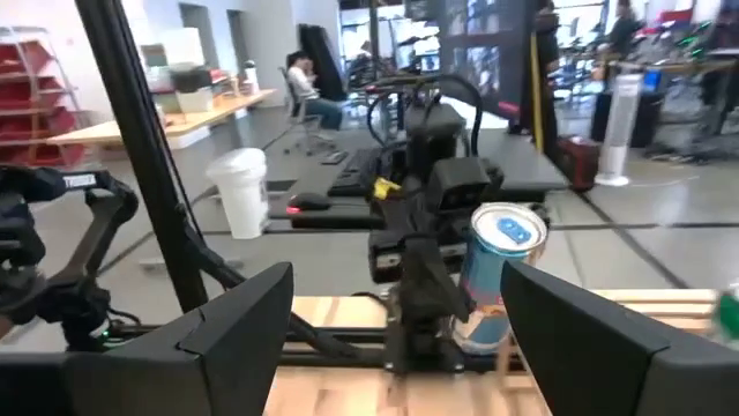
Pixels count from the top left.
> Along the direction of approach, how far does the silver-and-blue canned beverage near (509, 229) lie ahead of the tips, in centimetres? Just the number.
16.0
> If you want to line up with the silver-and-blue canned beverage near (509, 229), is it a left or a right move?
right
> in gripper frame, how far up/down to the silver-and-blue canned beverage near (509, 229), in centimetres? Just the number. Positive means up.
-5.6
